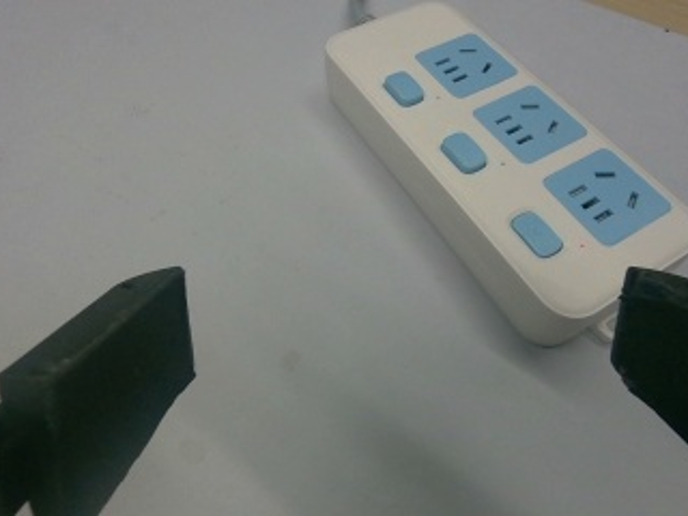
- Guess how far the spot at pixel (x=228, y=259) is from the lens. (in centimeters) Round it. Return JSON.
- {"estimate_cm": 19}
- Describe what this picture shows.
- A white and blue power strip lies on a pale surface, with two dark gripper fingers at the left and right edges of the view.
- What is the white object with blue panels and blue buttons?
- It is a power strip with three outlets and three switches.
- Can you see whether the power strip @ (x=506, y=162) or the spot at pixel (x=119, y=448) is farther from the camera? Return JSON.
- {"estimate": "power strip @ (x=506, y=162)"}
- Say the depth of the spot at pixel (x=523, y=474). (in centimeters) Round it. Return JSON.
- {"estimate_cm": 15}
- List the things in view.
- A power strip, a pale tabletop, two dark gripper fingers
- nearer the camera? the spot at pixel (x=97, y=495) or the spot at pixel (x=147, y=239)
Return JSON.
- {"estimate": "spot at pixel (x=97, y=495)"}
